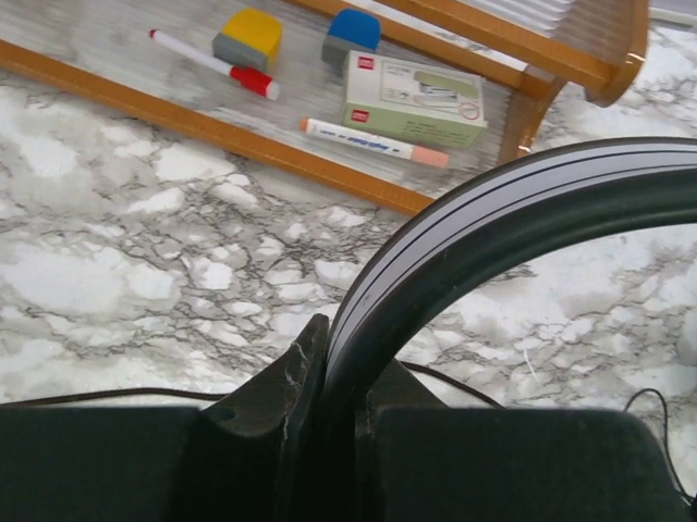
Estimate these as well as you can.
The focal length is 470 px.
> Is the gap between the camera and point <355, 190> smaller than 300 mm? (yes/no)
no
> Need depth of point <292, 45> from the camera. Roughly is fine.
Close to 413 mm.
> How far does the camera sit from point <87, 224>? Roughly is fine.
I'd estimate 343 mm.
> Give me the depth of point <59, 344>. Roughly is fine.
That's 312 mm.
> If you stretched a string from point <87, 224> straight to point <356, 208>, how long would it be? Roughly is fine.
About 199 mm apart.
> Estimate how far from the lens point <117, 314> is. Roughly is fine.
Close to 325 mm.
